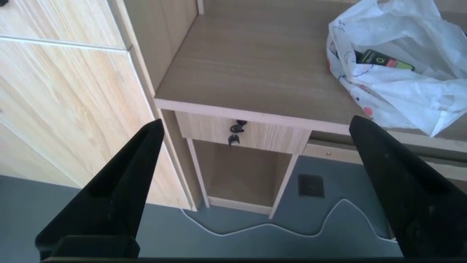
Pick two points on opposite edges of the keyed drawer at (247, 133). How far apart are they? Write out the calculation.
Real size ≈ 28.3 cm
Opposite edges: (178, 124), (306, 142)
Size in pixels = √((306 − 178)² + (142 − 124)²) = 129 px
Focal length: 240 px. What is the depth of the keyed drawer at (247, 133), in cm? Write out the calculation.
Distance = focal length × real size ÷ size in pixels = 240 × 28.3 ÷ 129 = 52.7 cm
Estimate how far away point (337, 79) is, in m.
0.511
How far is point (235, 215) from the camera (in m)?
1.023
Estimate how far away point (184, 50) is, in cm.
55.6
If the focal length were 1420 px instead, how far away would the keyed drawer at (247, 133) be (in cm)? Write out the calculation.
Distance = focal length × real size ÷ size in pixels = 1420 × 28.3 ÷ 129 = 311.5 cm
